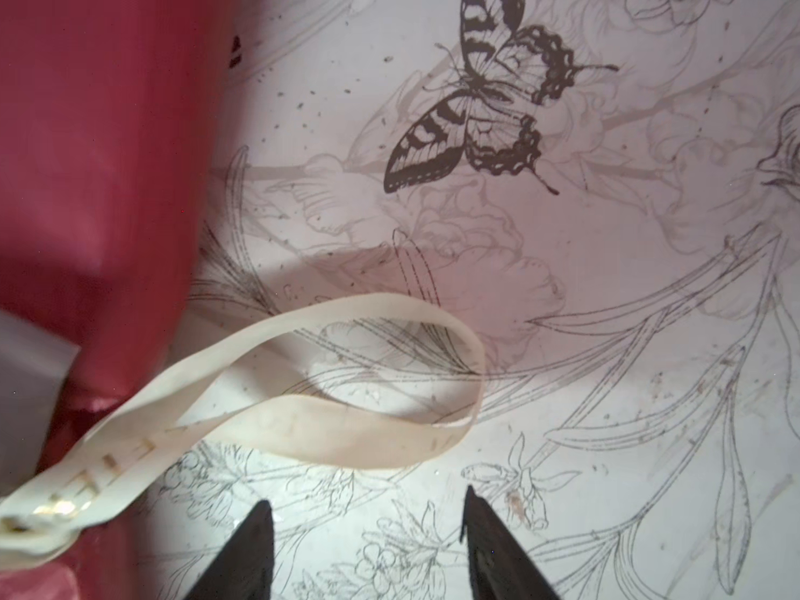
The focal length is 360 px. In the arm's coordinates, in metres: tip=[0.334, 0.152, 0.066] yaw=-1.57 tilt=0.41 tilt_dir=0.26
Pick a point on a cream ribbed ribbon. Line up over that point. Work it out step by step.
Cream ribbed ribbon: pixel (15, 534)
Spot straight below the gripper: (381, 430)
Offset right in the image ≈ -0.118 m
Offset up in the image ≈ -0.019 m
Image right, in the arm's axes = (cos(yaw), sin(yaw)) = (cos(-1.57), sin(-1.57)) = (0.001, -1.000)
Image up, in the arm's axes = (-sin(yaw), cos(yaw)) = (1.000, 0.001)
Move = offset right × image right + offset up × image up = -0.118 × (0.001, -1.000) + (-0.019) × (1.000, 0.001) = (-0.019, 0.118) m
Goal = tip + move = (0.334, 0.152) + (-0.019, 0.118) = (0.315, 0.270) m
Distance to move = √((-0.019)² + 0.118²) = 0.120 m
Lined up before the move (within 0.02 m)? 0.120 ≥ 0.02, so no
